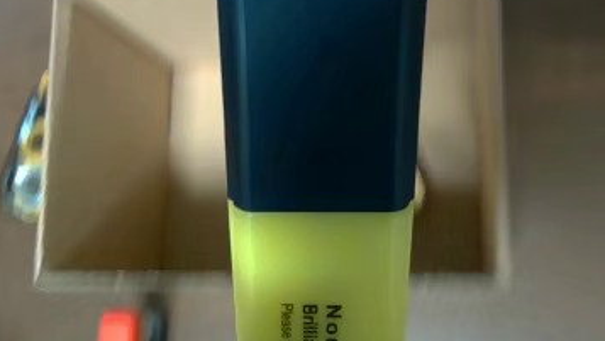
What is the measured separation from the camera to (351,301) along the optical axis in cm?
7.5

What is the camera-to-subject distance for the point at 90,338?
0.330 meters

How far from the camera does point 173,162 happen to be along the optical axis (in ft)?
1.101

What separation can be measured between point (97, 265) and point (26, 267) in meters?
0.118

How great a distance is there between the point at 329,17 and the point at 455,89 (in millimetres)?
247

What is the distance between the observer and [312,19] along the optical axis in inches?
2.52

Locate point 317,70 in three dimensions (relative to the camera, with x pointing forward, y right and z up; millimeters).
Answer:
(66, 2, 12)

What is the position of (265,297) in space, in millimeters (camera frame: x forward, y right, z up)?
(76, -5, -18)

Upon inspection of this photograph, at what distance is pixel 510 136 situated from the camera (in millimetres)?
285

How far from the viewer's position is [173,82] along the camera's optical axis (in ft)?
1.130

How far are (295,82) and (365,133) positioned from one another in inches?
0.41

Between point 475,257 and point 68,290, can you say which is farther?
point 68,290

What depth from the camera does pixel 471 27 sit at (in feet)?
0.952

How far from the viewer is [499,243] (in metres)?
0.270

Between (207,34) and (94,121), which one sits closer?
(94,121)

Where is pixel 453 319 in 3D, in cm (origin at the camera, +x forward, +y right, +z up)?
(27.5, 7.7, -7.6)

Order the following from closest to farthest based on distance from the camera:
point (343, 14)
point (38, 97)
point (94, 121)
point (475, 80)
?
point (343, 14) → point (94, 121) → point (475, 80) → point (38, 97)

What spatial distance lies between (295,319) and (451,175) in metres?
0.227

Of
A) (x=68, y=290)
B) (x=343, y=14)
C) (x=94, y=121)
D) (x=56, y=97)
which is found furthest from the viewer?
(x=68, y=290)

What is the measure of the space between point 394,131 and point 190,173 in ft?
0.902

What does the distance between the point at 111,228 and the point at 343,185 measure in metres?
0.232

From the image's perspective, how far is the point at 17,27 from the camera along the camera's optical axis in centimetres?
39.2

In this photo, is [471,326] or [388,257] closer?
[388,257]
